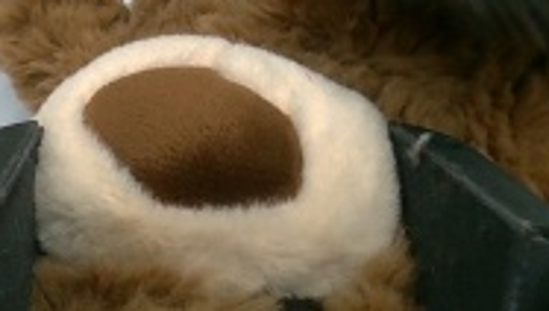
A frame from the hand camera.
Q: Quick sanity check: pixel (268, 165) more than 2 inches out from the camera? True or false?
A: True.
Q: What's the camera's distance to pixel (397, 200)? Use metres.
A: Roughly 0.109 metres.
